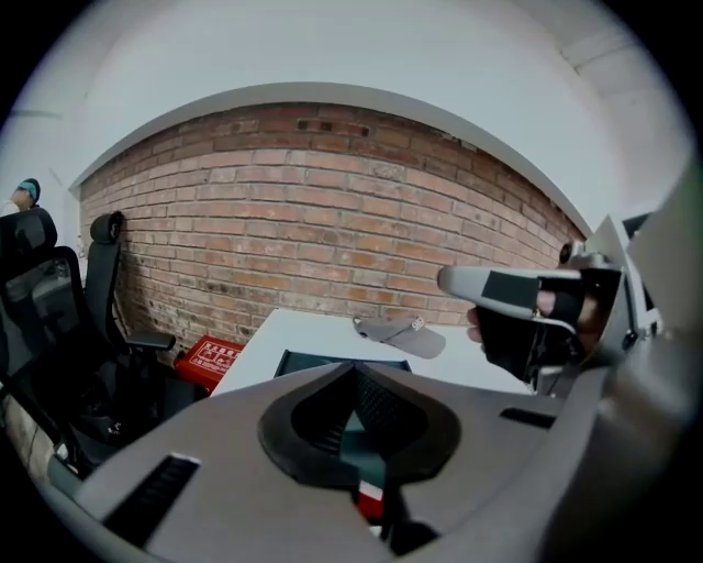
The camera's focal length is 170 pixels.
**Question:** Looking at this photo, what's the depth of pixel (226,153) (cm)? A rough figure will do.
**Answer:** 40 centimetres

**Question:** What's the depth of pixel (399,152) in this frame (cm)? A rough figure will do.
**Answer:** 43 centimetres

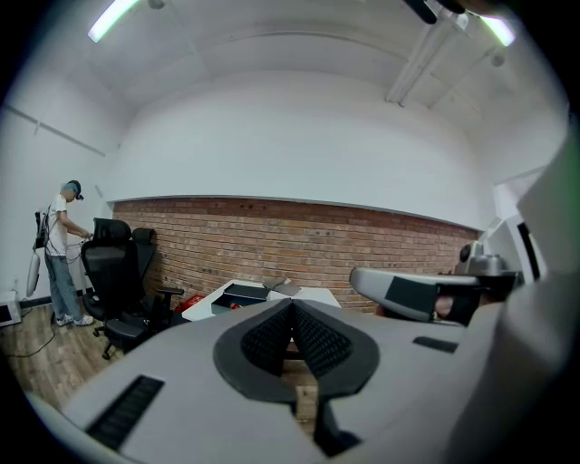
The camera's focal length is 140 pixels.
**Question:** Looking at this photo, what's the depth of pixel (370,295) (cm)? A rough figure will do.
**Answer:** 9 centimetres

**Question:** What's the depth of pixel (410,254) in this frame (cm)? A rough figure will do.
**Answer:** 106 centimetres

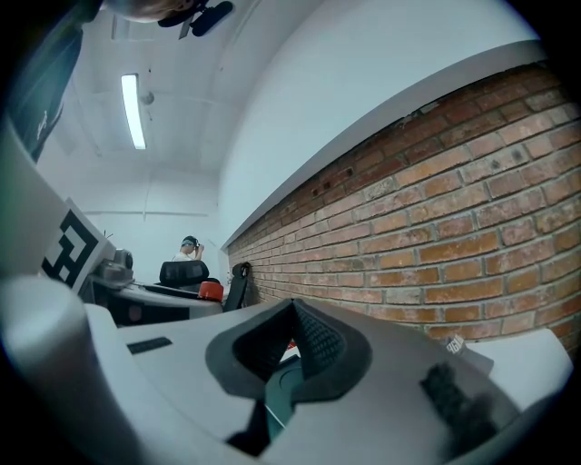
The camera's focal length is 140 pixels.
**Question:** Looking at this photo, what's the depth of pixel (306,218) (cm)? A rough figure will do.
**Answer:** 69 centimetres

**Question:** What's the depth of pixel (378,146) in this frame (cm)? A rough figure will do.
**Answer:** 39 centimetres

